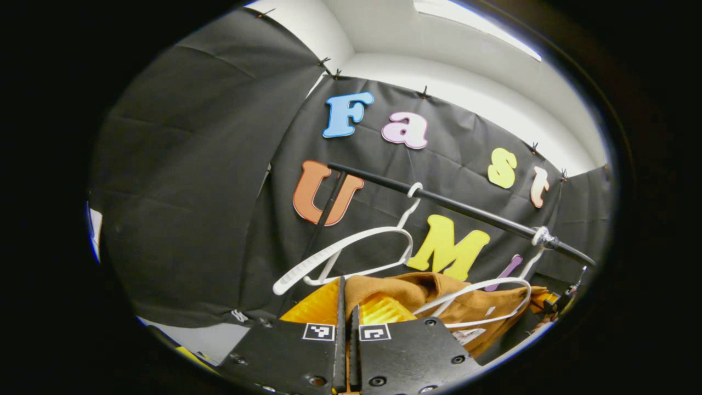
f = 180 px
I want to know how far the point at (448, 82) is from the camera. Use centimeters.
Depth: 77.8 cm.
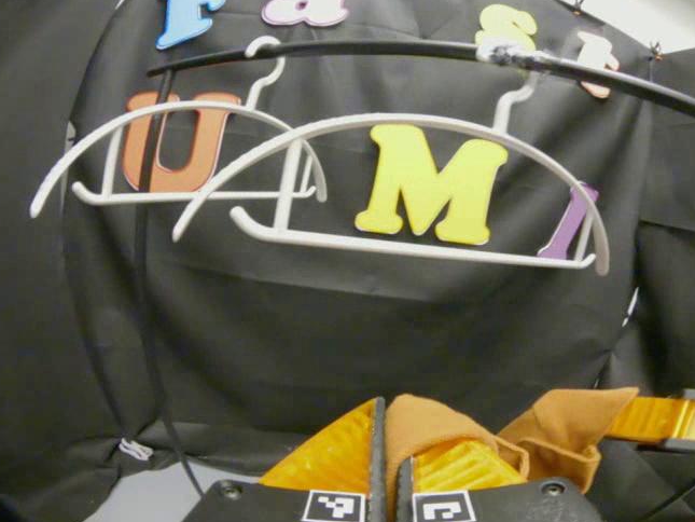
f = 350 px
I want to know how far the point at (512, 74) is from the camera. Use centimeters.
Depth: 66.8 cm.
